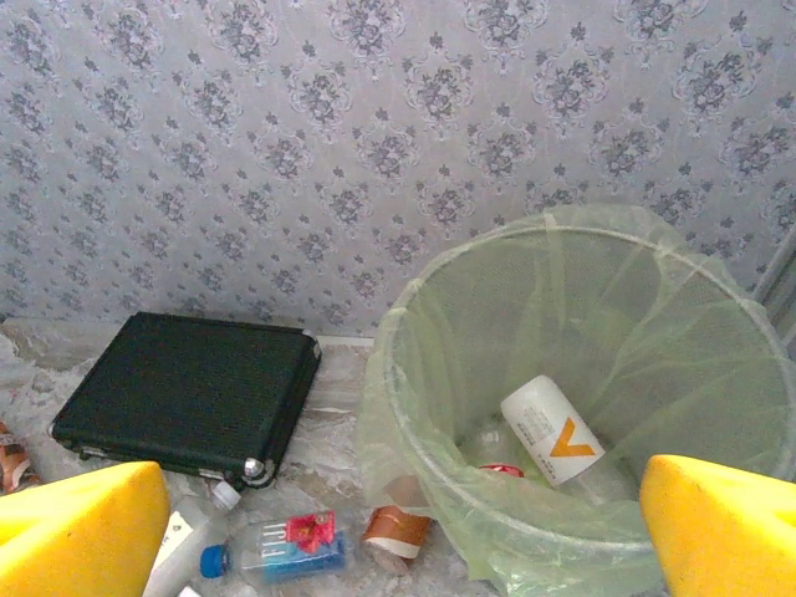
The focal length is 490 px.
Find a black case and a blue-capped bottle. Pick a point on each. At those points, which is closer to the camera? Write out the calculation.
Black case: pixel (187, 392), depth ~ 61.3 cm
Blue-capped bottle: pixel (280, 547), depth ~ 48.4 cm
Compare the depths: 48.4 < 61.3
Answer: blue-capped bottle
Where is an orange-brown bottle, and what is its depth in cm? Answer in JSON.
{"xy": [396, 529], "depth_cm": 47.4}
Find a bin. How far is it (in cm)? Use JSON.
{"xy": [597, 280], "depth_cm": 42.1}
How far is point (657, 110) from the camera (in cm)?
42.6
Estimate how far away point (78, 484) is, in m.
0.08
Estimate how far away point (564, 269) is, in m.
0.42
